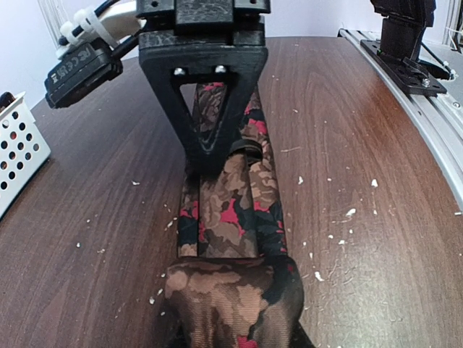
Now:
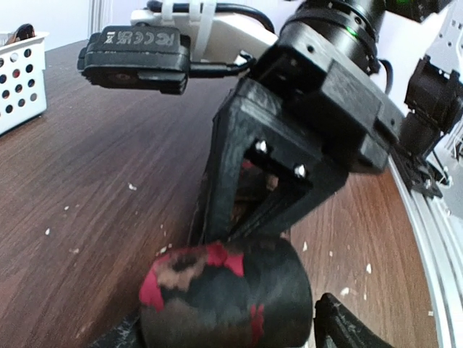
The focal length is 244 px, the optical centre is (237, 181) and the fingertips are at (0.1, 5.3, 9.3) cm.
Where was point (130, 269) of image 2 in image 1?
[146, 249]
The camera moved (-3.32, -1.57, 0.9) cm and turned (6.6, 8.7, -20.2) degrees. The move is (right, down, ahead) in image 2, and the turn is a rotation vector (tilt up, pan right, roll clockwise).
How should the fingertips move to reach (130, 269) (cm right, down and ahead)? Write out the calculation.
In image 1: (146, 249)
Lens distortion: large, but it mostly cancels out here
Without the rotation = (146, 249) rotated by (-6.6, -8.7, 20.2) degrees = (72, 239)
Shift in x = 72 - 130 = -58 px
Pixels from centre = 72 - 237 = -165 px
Depth = (focal length * move right - pixels from centre * move ahead) / shift = (244 * (-3.32) - (-165) * 0.9) / (-58) = (-810.08 - (-148.5)) / (-58) = -661.58 / (-58) = 11.4 cm
Right of the camera ≈ -5.6 cm
Down from the camera ≈ 4.6 cm
From the fingertips = (right, down, depth) - fingertips = (-5.6, 4.6, 11.4) - (0.1, 5.3, 9.3) = (-5.7, -0.7, 2.1) cm
Between the fingers? no
